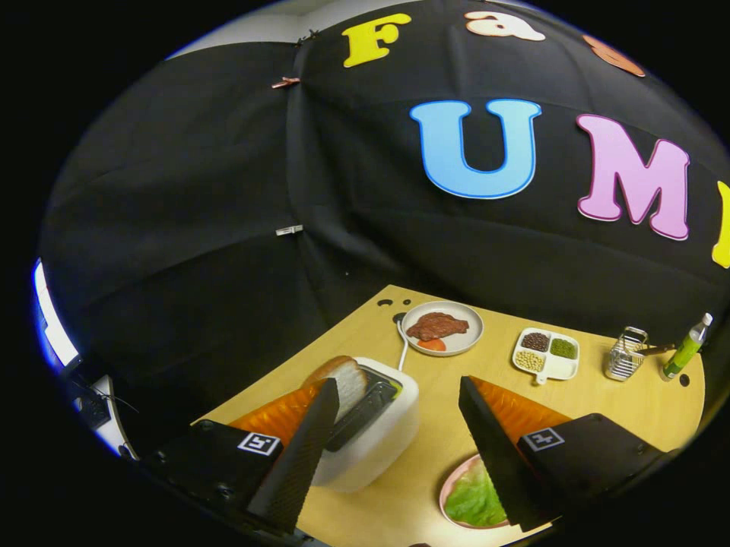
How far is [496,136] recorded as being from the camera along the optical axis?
0.442 meters

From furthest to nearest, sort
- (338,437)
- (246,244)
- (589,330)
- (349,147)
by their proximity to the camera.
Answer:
(246,244), (349,147), (589,330), (338,437)

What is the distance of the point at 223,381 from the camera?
780 millimetres

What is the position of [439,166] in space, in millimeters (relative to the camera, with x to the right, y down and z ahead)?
(183, -324, 578)

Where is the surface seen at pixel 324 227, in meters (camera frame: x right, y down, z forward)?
(-0.158, -0.200, 0.928)

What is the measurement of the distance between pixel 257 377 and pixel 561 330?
1.099 meters

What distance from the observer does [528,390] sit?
34.8cm

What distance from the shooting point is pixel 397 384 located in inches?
10.69

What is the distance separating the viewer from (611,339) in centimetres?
37.5

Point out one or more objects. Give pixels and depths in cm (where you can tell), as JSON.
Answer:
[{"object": "pink plate", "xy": [444, 494]}, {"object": "green bottle", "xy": [685, 349]}, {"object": "white toaster", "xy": [372, 440], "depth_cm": 20.3}, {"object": "leafy greens", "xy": [474, 497]}, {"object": "white cable", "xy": [403, 353]}, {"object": "wooden table", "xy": [593, 403], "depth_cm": 25.0}]

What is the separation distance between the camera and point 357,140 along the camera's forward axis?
0.692 meters

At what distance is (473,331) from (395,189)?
0.507 meters

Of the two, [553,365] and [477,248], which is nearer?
[553,365]

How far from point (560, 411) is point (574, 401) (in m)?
0.042

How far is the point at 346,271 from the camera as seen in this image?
100.8 cm

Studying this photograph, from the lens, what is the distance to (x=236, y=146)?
2.184 feet

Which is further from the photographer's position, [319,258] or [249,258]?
[319,258]

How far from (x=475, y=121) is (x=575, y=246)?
0.426 meters
